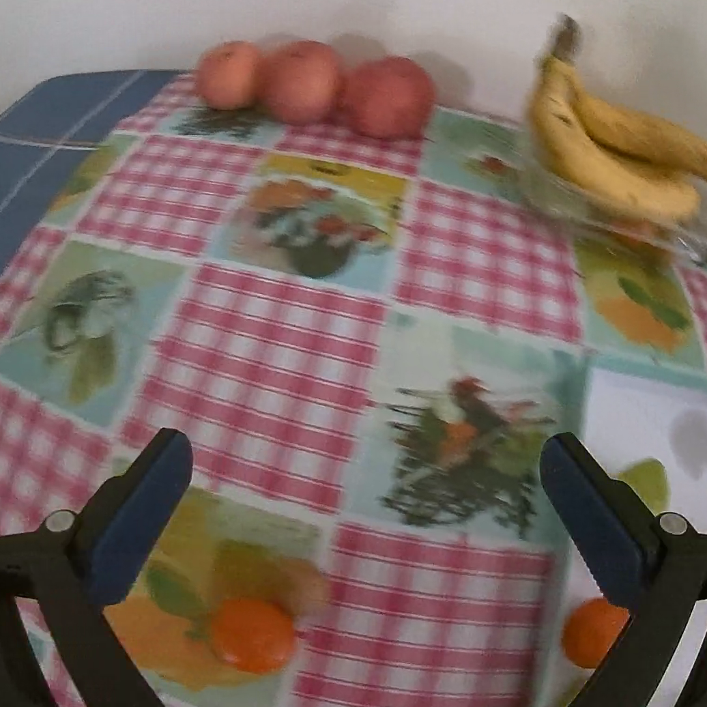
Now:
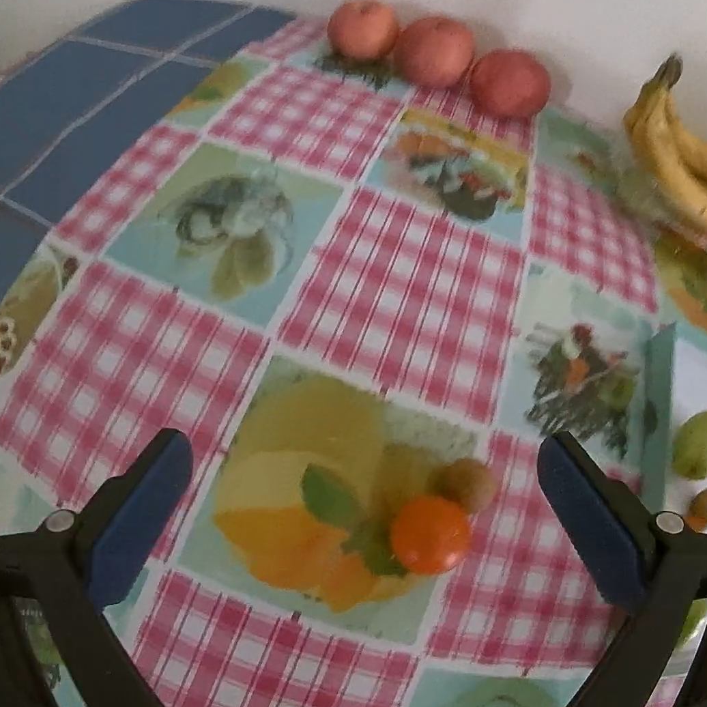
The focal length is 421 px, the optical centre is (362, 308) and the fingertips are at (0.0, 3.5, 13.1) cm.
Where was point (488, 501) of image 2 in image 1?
[327, 600]
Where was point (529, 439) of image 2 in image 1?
[386, 528]
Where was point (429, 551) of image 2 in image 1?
[249, 653]
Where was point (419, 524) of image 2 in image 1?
[228, 628]
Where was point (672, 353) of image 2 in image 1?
[584, 397]
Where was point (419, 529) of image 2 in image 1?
[229, 632]
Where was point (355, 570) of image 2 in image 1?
[202, 657]
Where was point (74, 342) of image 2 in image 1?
out of view
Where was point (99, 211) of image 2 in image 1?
out of view
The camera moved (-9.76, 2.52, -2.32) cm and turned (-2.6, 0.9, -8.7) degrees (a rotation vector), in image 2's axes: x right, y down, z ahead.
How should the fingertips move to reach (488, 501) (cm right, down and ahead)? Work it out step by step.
In image 1: (327, 600)
Lens distortion: too large to triangulate
Depth by eye ~ 17.6 cm
Right of the camera ~ 5.9 cm
Down from the camera ~ 9.0 cm
From the fingertips = (right, down, depth) - fingertips = (5.9, 9.0, 17.6) - (0.0, 3.5, 13.1) = (5.9, 5.5, 4.5) cm
If I closed now, would that point be between the fingertips? no
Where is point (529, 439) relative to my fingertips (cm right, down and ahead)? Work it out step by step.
In image 1: (386, 528)
Lens distortion: too large to triangulate
Depth by eye ~ 20.9 cm
Right of the camera ~ 9.2 cm
Down from the camera ~ 7.2 cm
From the fingertips = (right, down, depth) - fingertips = (9.2, 7.2, 20.9) - (0.0, 3.5, 13.1) = (9.2, 3.7, 7.8) cm
If I closed now, would that point be between the fingertips? no
